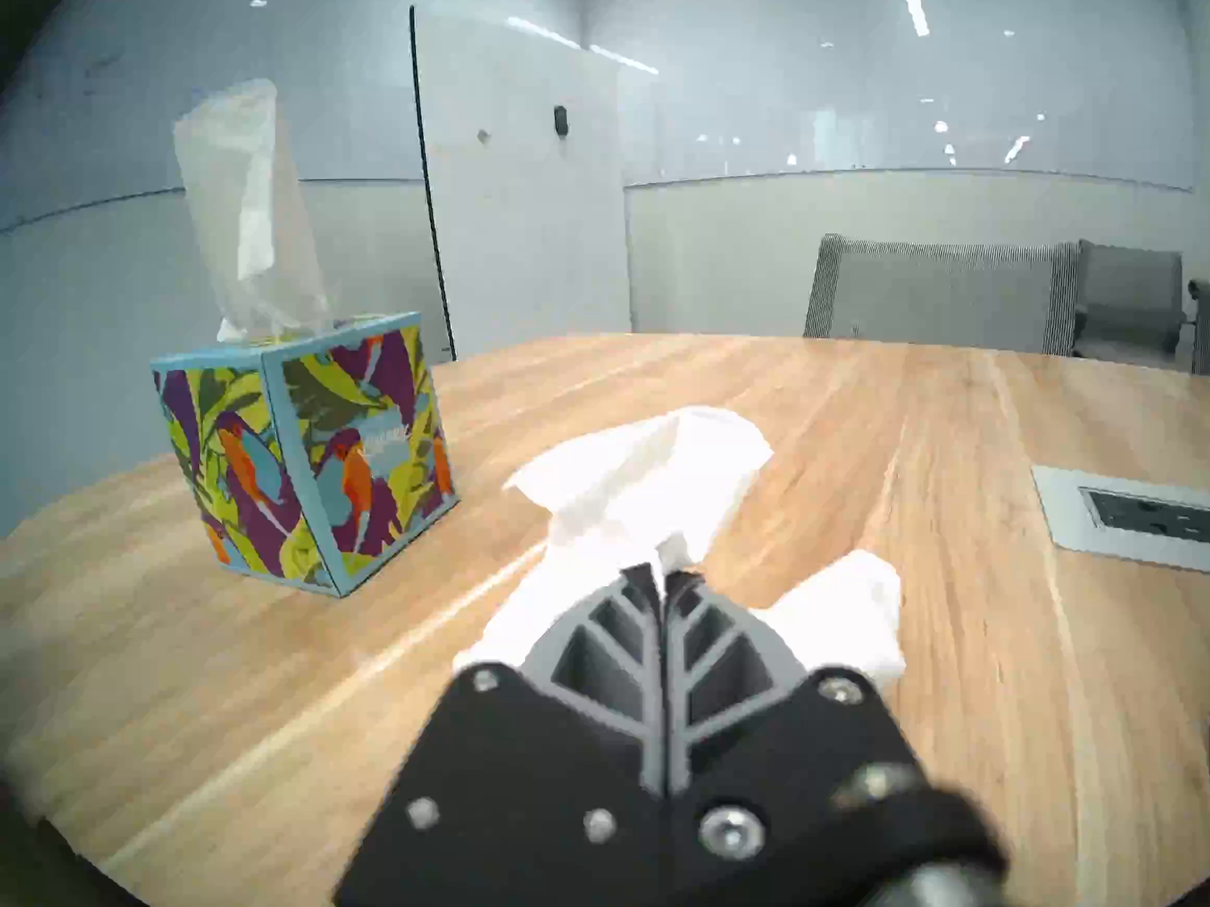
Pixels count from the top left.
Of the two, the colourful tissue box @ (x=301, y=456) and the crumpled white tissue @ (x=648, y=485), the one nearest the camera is the crumpled white tissue.
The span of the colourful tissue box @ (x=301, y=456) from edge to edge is 149 mm.
